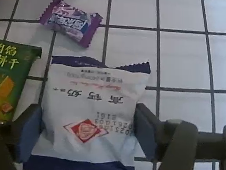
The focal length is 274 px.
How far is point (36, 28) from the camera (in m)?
0.209
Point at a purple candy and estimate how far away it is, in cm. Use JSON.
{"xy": [70, 21], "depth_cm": 19.8}
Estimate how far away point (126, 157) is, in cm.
13.0
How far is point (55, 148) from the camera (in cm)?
13.0
